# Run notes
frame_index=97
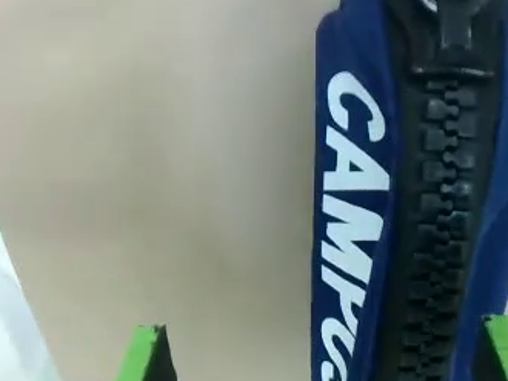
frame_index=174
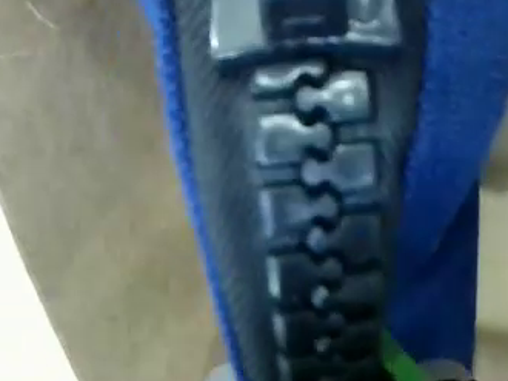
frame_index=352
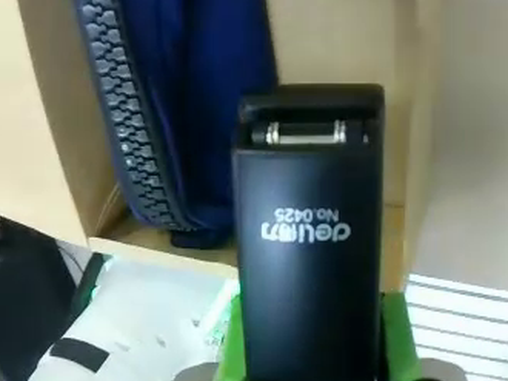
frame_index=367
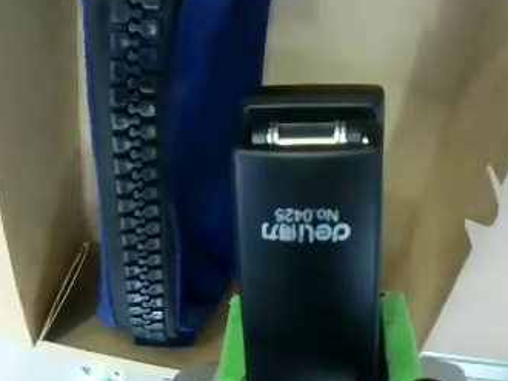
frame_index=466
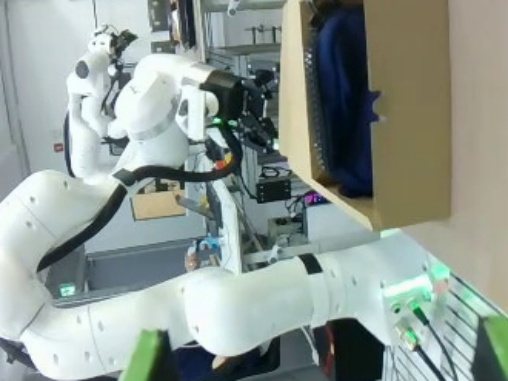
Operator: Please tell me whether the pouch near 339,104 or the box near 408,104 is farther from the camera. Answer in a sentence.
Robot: The pouch is the more distant one.
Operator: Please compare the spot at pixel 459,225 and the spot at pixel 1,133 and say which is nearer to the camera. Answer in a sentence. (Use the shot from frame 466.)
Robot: It's the spot at pixel 459,225.
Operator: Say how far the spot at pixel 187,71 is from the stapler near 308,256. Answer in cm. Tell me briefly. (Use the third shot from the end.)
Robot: Straight line: 17.7 cm.
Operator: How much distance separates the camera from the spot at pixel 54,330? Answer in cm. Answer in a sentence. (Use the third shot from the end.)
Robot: I'd estimate 211.4 cm.
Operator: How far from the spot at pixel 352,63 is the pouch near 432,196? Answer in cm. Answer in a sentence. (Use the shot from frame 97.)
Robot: That's roughly 4.8 cm.
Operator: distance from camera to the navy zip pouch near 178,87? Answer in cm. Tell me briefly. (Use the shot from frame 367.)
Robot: Maybe 17.9 cm.
